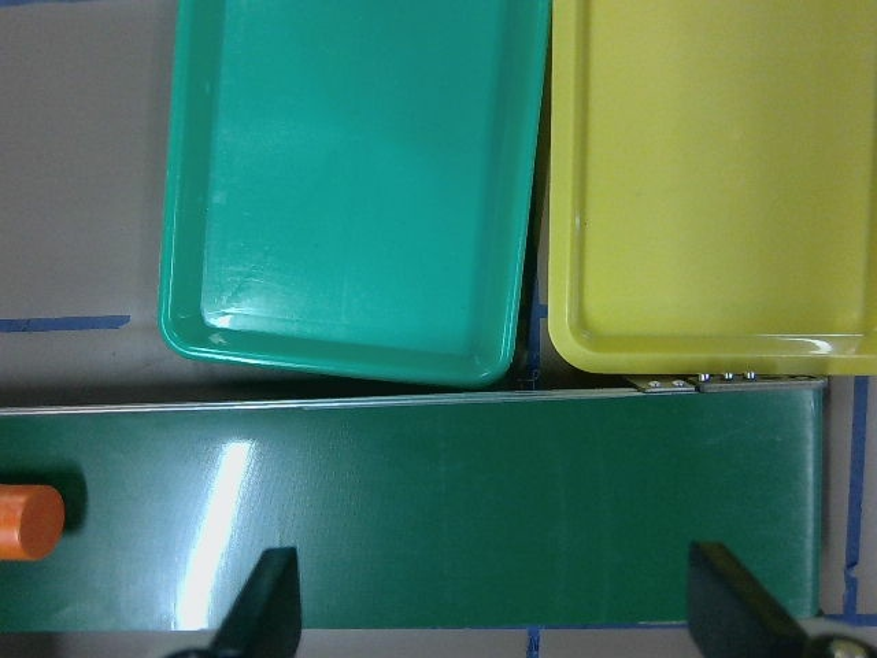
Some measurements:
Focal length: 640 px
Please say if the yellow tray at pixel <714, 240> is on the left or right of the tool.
right

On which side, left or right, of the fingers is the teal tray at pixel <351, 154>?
left

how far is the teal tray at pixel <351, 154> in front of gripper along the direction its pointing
around 31.6 centimetres

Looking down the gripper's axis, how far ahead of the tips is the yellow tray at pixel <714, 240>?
around 30.5 centimetres

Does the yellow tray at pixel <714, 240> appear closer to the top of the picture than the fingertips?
yes

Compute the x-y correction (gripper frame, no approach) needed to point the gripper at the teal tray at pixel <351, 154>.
left: 7.7 centimetres and up: 14.9 centimetres

